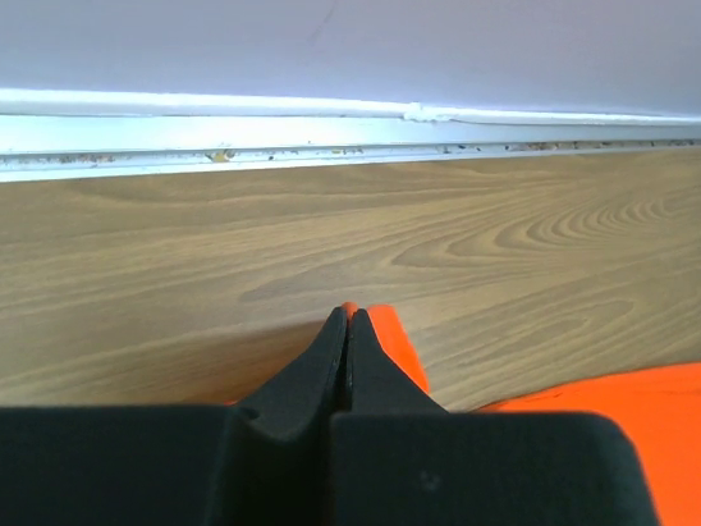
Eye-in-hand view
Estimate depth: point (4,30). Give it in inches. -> 8.3 inches
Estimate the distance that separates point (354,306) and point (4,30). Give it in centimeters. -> 20.3 centimeters
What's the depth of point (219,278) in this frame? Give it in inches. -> 10.3 inches
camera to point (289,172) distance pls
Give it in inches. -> 11.7 inches
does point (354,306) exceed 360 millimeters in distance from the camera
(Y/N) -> N
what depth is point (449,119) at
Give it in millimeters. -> 393 millimeters
